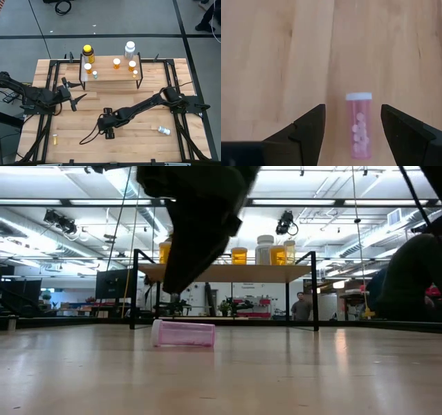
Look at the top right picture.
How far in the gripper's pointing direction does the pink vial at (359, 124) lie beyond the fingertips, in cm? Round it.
4cm

